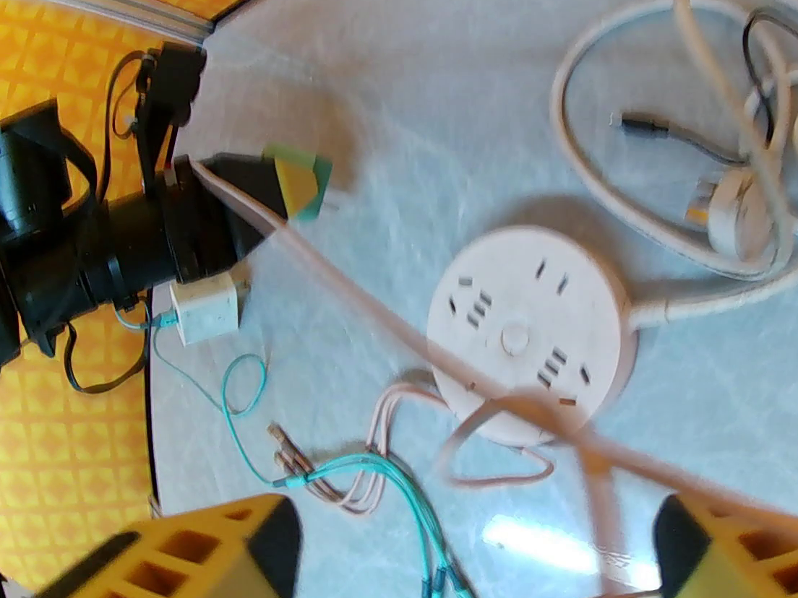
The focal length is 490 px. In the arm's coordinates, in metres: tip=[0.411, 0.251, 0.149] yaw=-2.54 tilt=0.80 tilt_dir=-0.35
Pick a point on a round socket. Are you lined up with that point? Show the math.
Round socket: pixel (522, 328)
Going straight down, the gripper lands at: (633, 412)
Error right in the picture ≈ -0.044 m
Error up in the picture ≈ 0.041 m
Picture right, in the arm's axes = (cos(yaw), sin(yaw)) = (cos(-2.54), sin(-2.54)) = (-0.824, -0.566)
Picture up, in the arm's axes = (-sin(yaw), cos(yaw)) = (0.566, -0.824)
Move = error right × picture right + error up × picture up = -0.044 × (-0.824, -0.566) + 0.041 × (0.566, -0.824) = (0.059, -0.009) m
New position = tip + move = (0.411, 0.251) + (0.059, -0.009) = (0.470, 0.242) m
Distance to move = √(0.059² + (-0.009)²) = 0.060 m
Lined up (within 0.02 m)? 0.060 ≥ 0.02, so no
